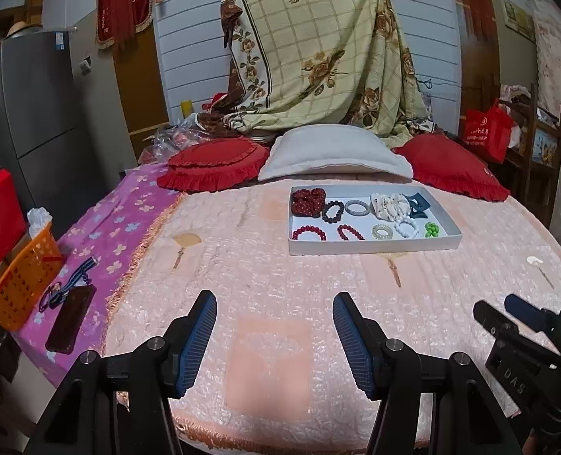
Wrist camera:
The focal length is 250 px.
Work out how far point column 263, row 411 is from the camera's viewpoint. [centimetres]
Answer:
About 21 cm
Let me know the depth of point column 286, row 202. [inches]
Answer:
About 22 in
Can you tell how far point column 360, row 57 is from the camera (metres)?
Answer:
About 0.86 m
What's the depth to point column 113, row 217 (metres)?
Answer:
About 0.61 m
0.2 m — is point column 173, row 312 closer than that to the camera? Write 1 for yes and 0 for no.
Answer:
0
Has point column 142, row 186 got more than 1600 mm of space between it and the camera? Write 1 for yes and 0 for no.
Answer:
0
